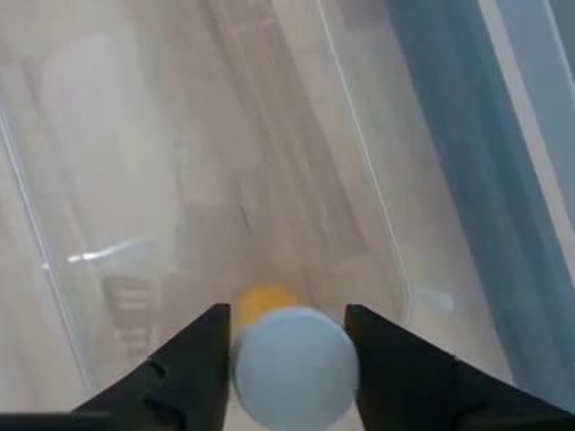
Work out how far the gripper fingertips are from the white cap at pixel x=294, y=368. 25 millimeters.
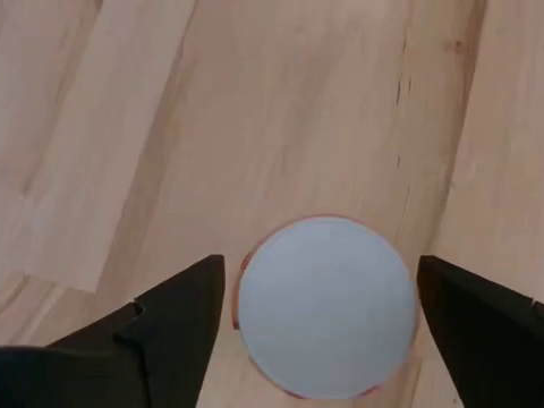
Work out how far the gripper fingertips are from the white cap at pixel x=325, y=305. 19 millimeters.
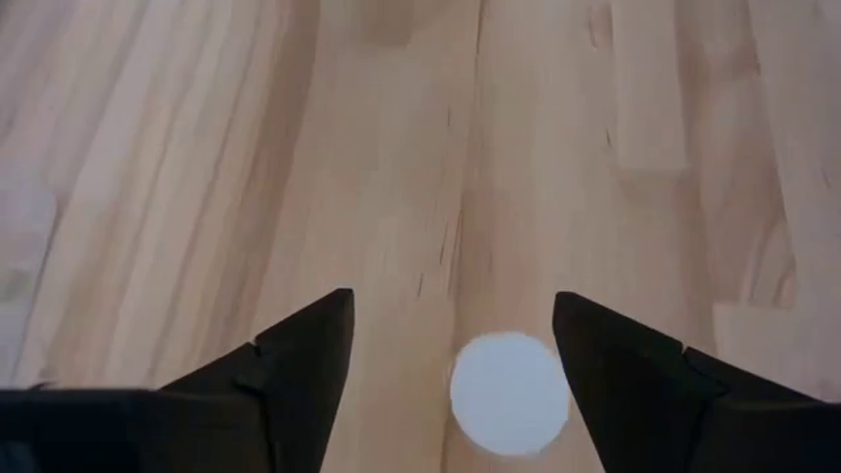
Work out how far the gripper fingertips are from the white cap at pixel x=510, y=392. 67 millimeters.
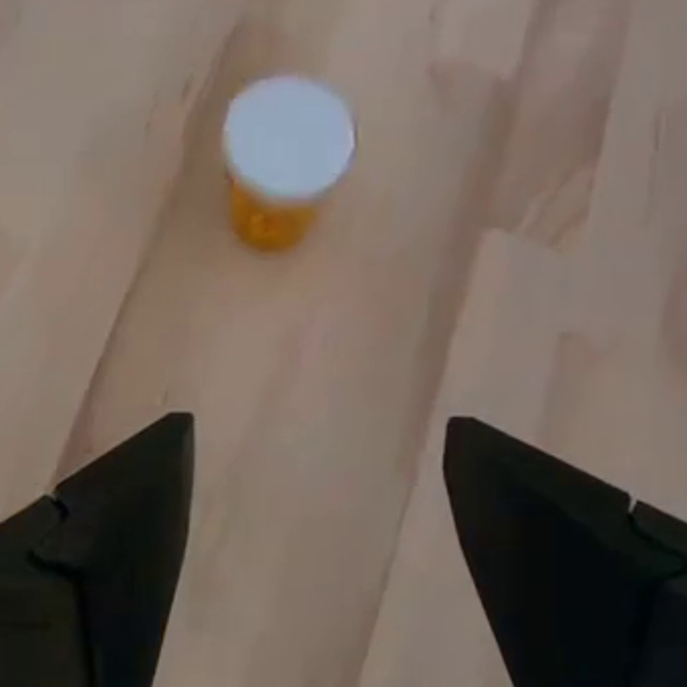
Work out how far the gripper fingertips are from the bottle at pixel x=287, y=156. 138 millimeters.
